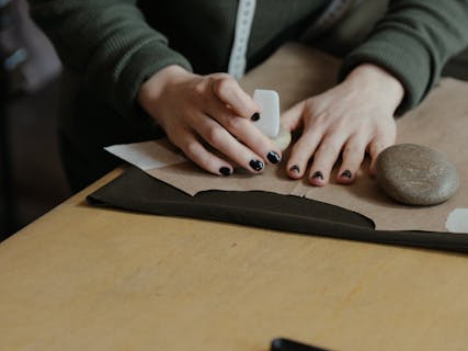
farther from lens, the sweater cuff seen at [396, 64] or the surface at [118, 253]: The sweater cuff seen at [396, 64].
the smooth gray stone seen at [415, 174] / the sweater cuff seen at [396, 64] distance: 0.21 m.
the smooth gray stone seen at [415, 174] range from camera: 1.45 m.
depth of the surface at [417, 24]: 1.71 m.
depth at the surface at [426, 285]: 1.35 m.
